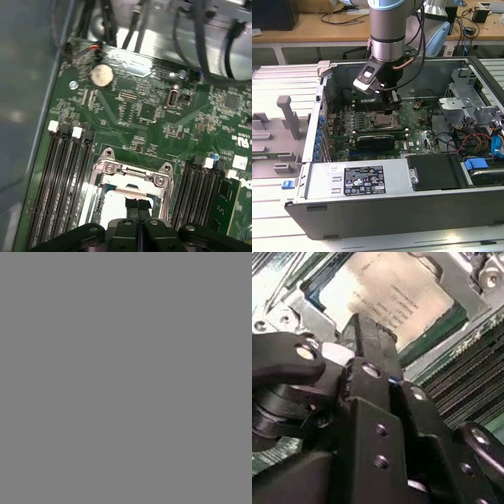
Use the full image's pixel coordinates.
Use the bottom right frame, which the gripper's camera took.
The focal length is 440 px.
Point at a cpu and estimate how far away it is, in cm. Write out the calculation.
Pixel: (391, 289)
Edges: (349, 259), (422, 335)
Size in pixels = sqrt((422 - 349)**2 + (335 - 259)**2) = 105 px
Real size ~ 4.4 cm
Distance = focal length * real size / size in pixels = 440 * 4.4 / 105 = 18.4 cm
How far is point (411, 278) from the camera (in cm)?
17.2
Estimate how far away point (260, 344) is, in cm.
11.0
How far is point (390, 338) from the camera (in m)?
0.161
